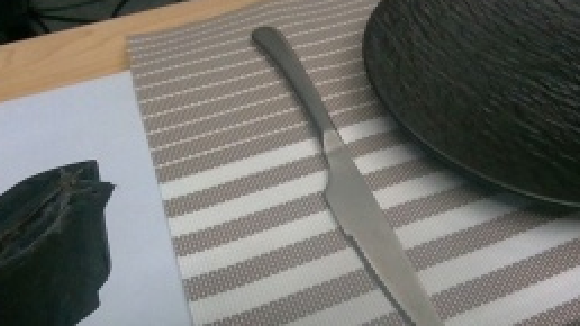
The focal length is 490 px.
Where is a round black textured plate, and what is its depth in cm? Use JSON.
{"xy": [558, 70], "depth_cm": 27.4}
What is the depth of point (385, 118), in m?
0.267
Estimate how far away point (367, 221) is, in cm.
22.3
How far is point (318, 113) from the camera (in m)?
0.266
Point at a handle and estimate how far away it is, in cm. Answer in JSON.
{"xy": [273, 46], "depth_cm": 30.7}
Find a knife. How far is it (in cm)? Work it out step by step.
Position in the image: (356, 210)
Edges: (336, 215), (372, 196)
Size in the image = √((372 - 336)² + (215 - 196)²) = 41 px
True size ≈ 2.0 cm
Depth = focal length × true size / size in the image = 490 × 2.0 / 41 = 23.9 cm
